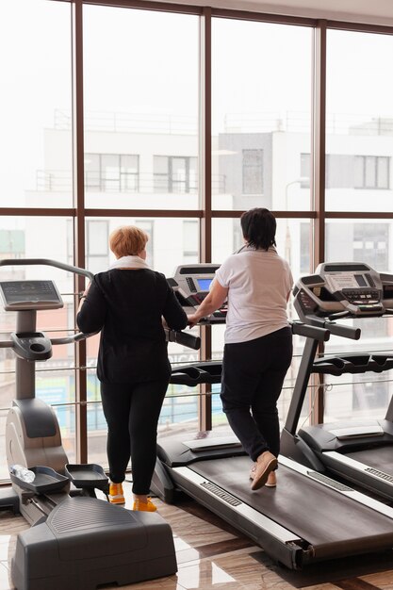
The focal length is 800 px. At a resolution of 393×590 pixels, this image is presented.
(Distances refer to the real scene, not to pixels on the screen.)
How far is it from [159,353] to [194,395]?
1241 millimetres

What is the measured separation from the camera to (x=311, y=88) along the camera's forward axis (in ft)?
20.0

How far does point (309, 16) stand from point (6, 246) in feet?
9.22

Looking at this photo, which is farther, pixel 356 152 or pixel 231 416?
pixel 356 152

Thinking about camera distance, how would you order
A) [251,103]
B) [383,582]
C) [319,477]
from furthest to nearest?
1. [251,103]
2. [319,477]
3. [383,582]

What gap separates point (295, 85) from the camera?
6051 millimetres

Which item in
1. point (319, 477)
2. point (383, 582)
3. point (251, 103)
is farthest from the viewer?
point (251, 103)

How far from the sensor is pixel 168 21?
5.65 m

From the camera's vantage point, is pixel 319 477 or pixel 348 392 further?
pixel 348 392

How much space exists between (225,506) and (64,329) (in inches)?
72.2

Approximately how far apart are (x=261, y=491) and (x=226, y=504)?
10.2 inches

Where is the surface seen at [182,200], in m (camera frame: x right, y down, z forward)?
(-0.10, -0.68, 5.75)

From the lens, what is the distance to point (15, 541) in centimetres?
414

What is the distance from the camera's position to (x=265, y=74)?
5.93 m

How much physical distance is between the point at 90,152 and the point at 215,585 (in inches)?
120

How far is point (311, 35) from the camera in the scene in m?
6.05

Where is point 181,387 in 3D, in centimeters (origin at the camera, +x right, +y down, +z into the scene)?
(-12, 71, 611)

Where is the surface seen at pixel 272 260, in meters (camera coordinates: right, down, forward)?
(0.41, -0.18, 4.24)

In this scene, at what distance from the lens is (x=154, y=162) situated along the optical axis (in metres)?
5.62

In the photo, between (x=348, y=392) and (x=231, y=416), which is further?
(x=348, y=392)

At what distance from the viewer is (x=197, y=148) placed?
5.77m

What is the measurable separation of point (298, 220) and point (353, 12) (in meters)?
1.60

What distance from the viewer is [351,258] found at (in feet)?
20.4
